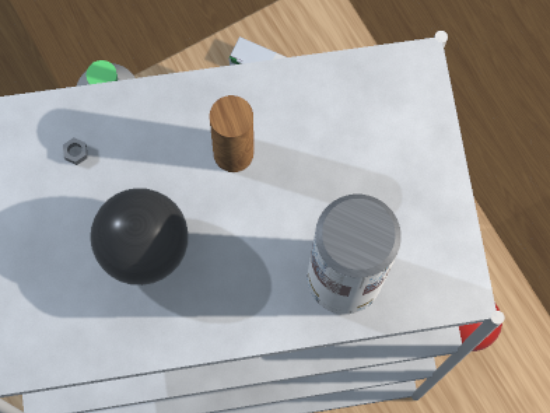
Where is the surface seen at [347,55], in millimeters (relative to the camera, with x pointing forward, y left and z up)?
(958, -54, 113)

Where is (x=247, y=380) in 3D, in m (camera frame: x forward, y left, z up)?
(1.052, 0.023, -0.142)

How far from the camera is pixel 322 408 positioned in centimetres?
136.0

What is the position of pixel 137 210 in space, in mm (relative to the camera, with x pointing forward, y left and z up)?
(858, 91, -3)

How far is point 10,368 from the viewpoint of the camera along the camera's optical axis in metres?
0.90

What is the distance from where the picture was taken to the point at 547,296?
90.95 inches

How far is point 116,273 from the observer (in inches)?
34.15

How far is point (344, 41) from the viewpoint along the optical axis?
1481 millimetres

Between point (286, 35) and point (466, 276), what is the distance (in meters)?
0.63

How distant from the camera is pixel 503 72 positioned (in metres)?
2.42

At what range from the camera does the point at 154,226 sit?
2.809 feet

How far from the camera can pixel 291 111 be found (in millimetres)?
946

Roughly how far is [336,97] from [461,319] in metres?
0.19

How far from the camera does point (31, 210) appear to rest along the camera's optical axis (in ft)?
3.03
